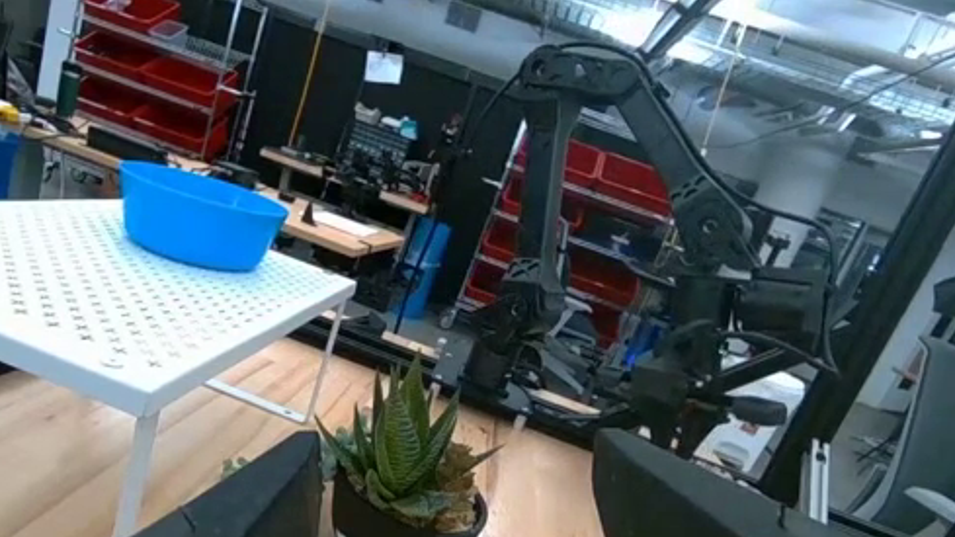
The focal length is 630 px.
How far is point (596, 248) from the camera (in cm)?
354.2
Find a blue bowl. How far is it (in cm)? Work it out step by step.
Location: (198, 219)
Edges: (124, 201), (271, 240)
Size in the image = sqrt((271 - 124)^2 + (240 - 201)^2) = 152 px
Actual size: about 9.9 cm
Depth = focal length * actual size / size in the image = 630 * 9.9 / 152 = 41.0 cm
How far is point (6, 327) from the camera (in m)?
0.251
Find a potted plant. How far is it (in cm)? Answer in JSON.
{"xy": [407, 500], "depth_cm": 36.1}
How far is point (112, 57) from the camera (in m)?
3.009
